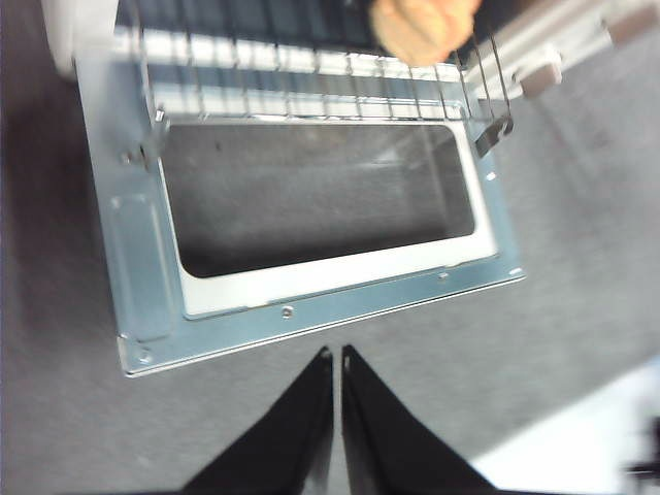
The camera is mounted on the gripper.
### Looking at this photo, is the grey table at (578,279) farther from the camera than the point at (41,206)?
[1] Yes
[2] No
1

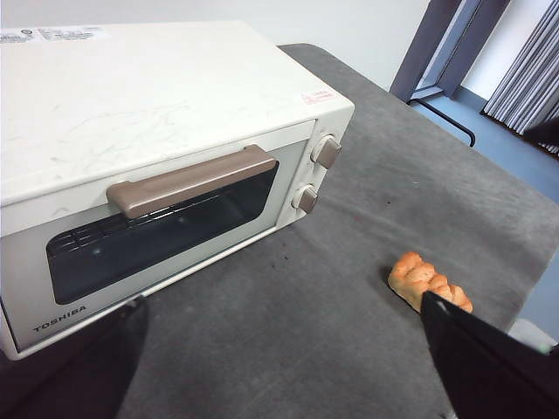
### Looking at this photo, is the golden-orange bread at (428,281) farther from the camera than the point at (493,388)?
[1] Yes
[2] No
1

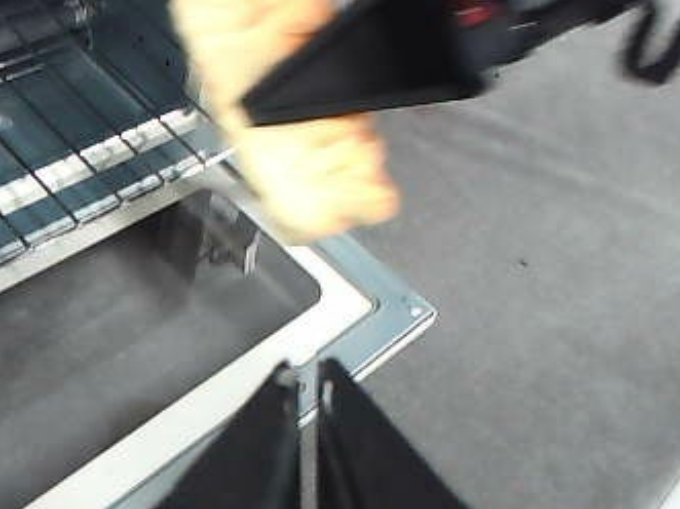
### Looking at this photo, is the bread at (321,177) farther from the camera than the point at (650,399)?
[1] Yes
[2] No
2

